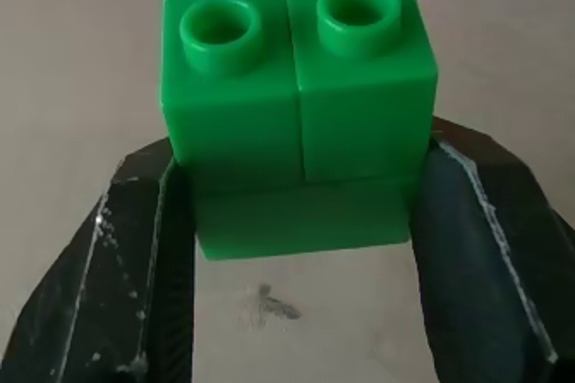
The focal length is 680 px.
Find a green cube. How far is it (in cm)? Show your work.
Position in the image: (227, 55)
Edge pixels: (162, 60), (291, 49)
Size in pixels = √((291 - 162)² + (60 - 49)²) = 129 px
Real size ≈ 1.6 cm
Distance from the camera = focal length × real size / size in pixels = 680 × 1.6 / 129 = 8.4 cm
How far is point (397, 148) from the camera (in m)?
0.086
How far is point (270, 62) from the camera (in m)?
0.083
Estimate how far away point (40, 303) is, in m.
0.066
